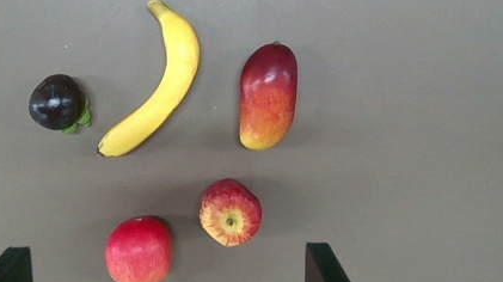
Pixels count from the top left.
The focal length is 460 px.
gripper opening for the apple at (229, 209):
2.8 in.
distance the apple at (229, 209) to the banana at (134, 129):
5.4 in.
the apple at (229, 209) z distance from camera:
19.8 in.
